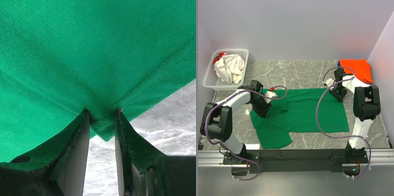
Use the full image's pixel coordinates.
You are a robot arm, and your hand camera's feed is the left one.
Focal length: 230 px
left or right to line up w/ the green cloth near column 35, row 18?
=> left
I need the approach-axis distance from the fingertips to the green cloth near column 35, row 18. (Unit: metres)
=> 0.006
